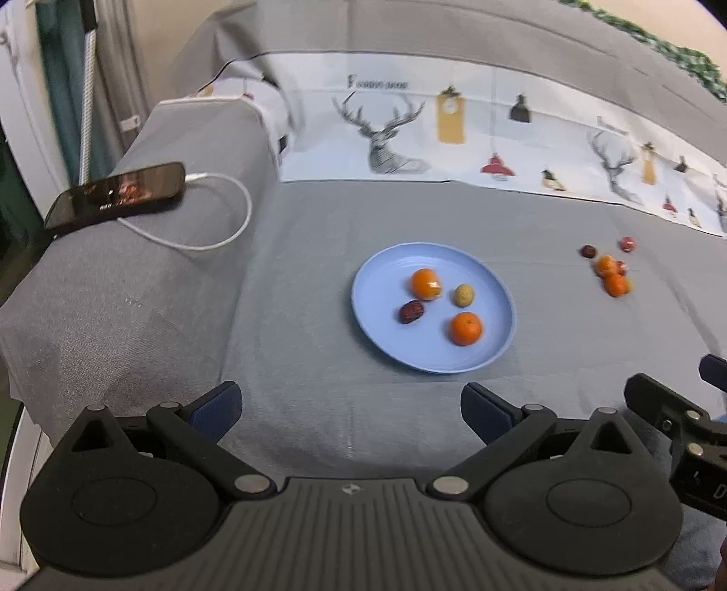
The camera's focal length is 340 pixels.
**Farther one, the spot at pixel (452, 319) or the spot at pixel (356, 129)? Return JSON.**
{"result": "spot at pixel (356, 129)"}

**How far is the spot at pixel (545, 238) to the spot at pixel (452, 319) (meters)? Return JSON.**
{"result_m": 0.286}

**Tell me how far it is between the spot at pixel (411, 401) and the spot at pixel (356, 129). In meters, please. Return JSON.**
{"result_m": 0.537}

